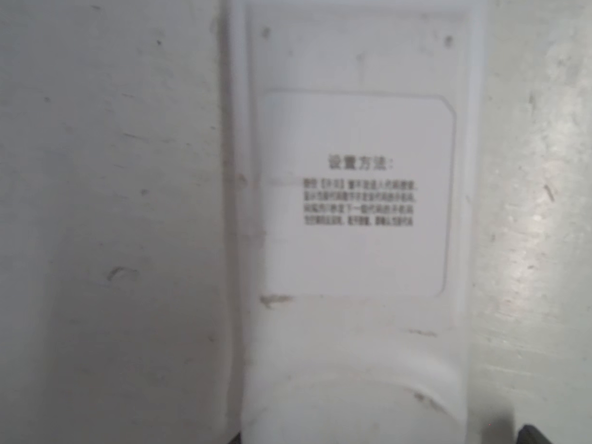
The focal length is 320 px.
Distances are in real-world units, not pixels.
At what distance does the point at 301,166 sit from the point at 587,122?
2.89 inches

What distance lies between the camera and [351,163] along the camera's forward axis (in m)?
0.07

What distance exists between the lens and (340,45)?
75 millimetres

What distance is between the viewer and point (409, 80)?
0.07m

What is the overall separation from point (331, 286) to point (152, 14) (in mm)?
75

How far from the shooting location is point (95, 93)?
3.97 inches

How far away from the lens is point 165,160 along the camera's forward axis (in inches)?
3.85

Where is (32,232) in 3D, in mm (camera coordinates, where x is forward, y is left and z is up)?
(108, 66, -4)

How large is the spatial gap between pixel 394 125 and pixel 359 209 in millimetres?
20

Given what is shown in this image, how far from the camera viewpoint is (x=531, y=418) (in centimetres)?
7.7

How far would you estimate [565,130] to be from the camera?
2.79 inches

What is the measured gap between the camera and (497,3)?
7.4 centimetres

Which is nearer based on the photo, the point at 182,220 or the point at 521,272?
the point at 521,272

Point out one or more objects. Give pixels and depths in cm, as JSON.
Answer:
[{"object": "table", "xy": [38, 143], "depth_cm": 10.6}, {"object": "white remote", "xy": [358, 192], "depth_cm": 7.4}]

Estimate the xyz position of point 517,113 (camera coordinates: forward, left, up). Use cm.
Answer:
(7.4, -5.6, 2.7)

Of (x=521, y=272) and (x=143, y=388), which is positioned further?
(x=143, y=388)
